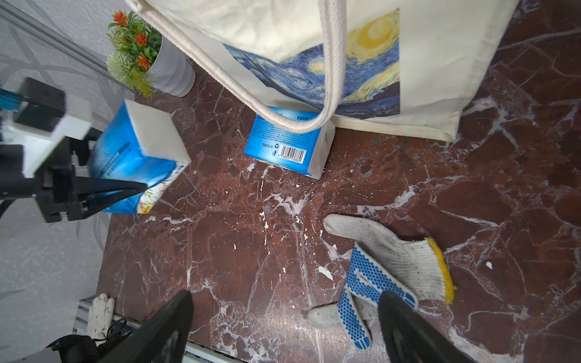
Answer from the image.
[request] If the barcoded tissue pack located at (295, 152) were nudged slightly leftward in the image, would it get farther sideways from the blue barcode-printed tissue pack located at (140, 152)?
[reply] no
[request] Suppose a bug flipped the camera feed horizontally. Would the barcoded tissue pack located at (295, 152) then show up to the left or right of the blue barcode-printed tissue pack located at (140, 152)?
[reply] left
